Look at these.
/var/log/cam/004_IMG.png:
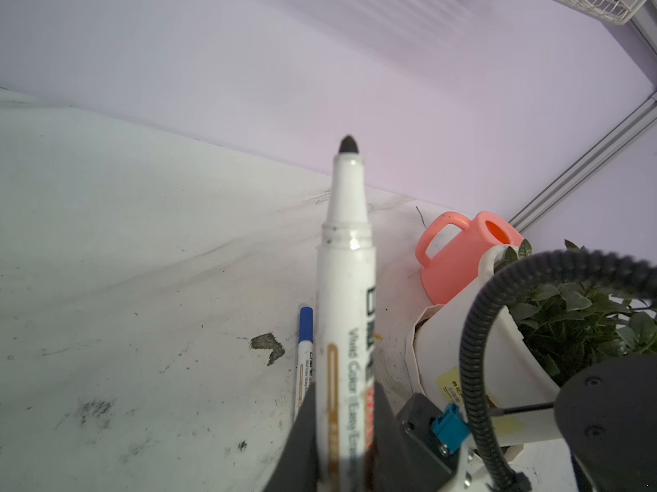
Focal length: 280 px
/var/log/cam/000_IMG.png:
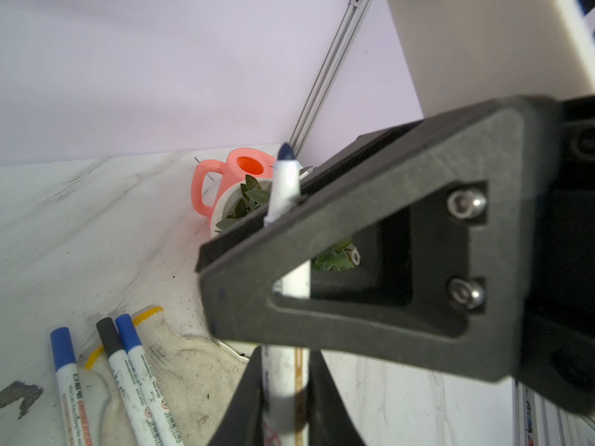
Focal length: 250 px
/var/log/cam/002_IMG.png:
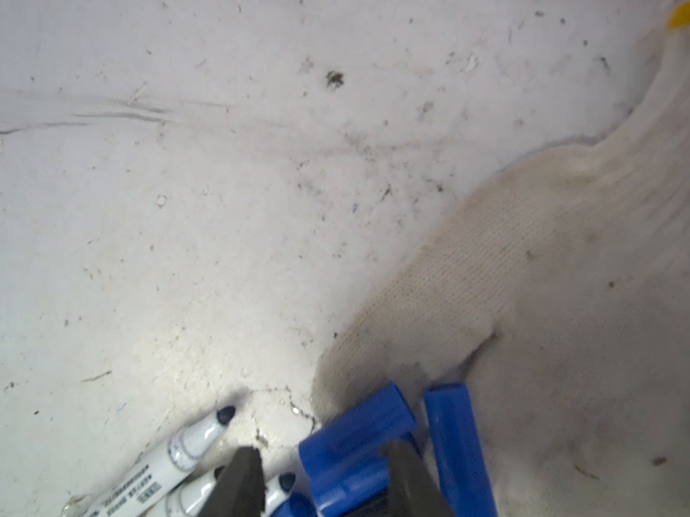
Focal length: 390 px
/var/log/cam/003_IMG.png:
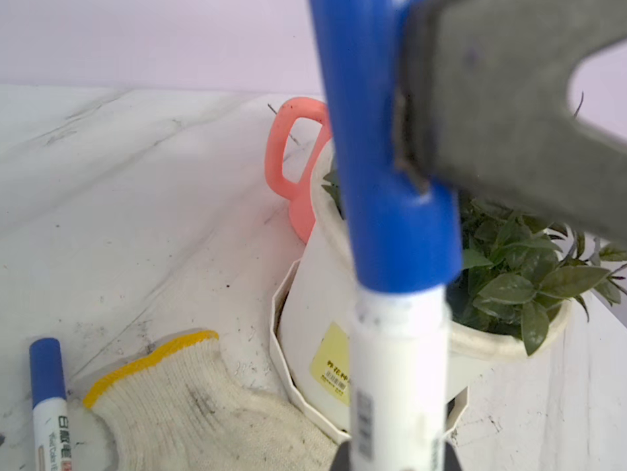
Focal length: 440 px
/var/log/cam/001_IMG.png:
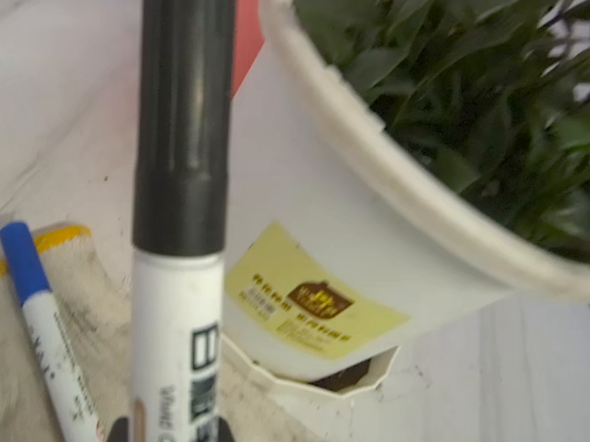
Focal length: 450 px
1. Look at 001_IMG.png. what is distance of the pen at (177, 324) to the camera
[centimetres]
I'd say 5.8 cm.
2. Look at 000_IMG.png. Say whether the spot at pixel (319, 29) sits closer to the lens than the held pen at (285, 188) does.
No
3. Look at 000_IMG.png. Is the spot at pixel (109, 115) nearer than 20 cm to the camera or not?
No
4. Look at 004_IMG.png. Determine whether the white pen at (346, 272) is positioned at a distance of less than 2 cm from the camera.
No
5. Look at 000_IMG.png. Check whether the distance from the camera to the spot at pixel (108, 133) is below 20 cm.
No
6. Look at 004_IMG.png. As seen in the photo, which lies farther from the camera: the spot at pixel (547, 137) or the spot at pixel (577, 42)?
The more distant is the spot at pixel (547, 137).
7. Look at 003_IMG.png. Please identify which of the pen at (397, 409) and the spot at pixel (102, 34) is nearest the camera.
The nearer one is the pen at (397, 409).
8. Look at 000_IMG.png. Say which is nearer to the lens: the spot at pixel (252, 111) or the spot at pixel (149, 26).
Pretty sure it's the spot at pixel (149, 26).
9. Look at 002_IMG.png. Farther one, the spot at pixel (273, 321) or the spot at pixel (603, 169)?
the spot at pixel (273, 321)
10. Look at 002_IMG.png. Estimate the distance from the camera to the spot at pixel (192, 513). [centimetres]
13.0 cm, roughly.
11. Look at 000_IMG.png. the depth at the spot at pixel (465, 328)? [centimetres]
The camera is 6.3 cm from the spot at pixel (465, 328).
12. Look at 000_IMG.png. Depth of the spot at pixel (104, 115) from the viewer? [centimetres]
It's roughly 35.4 cm from the lens.
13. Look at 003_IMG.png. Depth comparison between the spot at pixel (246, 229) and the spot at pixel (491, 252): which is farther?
The spot at pixel (246, 229), by depth.
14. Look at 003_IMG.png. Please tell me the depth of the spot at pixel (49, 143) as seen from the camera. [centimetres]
Maybe 38.7 cm.
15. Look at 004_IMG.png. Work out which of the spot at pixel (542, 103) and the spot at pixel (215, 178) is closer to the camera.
The spot at pixel (215, 178).
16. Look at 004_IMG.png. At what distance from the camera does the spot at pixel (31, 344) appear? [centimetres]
Close to 20.5 cm.
